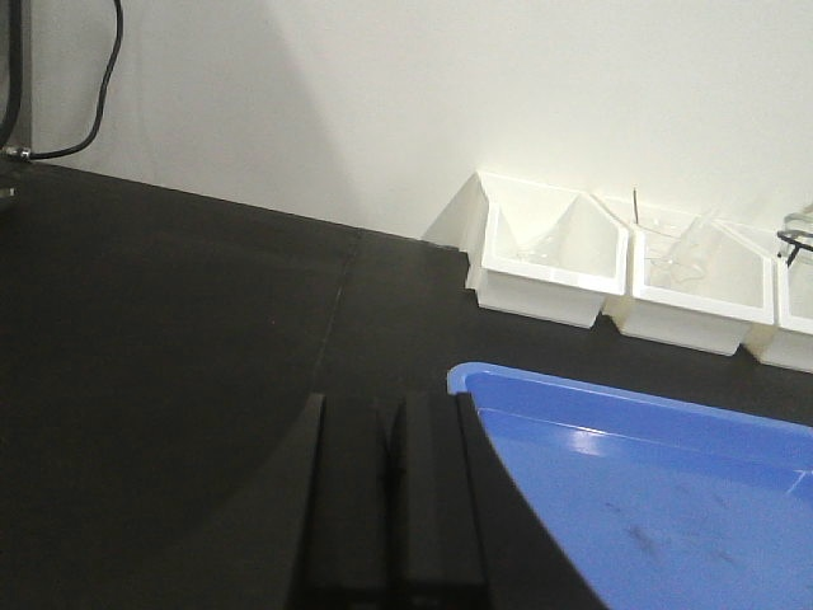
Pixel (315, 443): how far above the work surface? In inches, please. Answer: 8.0
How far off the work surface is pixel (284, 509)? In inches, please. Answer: 8.1
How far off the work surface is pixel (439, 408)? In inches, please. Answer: 8.2
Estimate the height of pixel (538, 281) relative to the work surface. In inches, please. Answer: 1.9
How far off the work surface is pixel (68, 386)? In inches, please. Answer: 0.0
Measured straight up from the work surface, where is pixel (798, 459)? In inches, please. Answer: 0.6
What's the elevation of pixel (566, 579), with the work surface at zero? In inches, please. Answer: 8.4
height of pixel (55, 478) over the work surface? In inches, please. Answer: 0.0
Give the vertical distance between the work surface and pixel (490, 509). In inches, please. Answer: 8.3
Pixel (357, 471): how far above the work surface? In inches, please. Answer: 8.0
